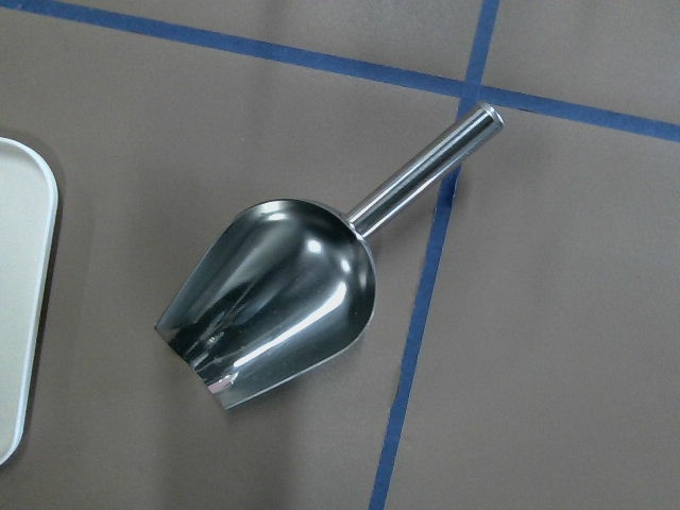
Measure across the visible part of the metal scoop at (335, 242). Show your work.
Physical span ≈ 22.8 cm
Opposite edges: (194, 369), (489, 106)
Apparent span = √((489 - 194)² + (369 - 106)²) = 395 px
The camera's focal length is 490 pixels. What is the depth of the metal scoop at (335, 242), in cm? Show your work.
Distance from the camera = focal length · physical span / apparent span = 490 · 22.8 / 395 = 28.3 cm
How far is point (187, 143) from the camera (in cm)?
30.9
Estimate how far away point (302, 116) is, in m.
0.305
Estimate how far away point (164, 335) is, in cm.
30.0
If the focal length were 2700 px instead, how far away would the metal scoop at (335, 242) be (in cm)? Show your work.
Distance from the camera = focal length · physical span / apparent span = 2700 · 22.8 / 395 = 155.8 cm
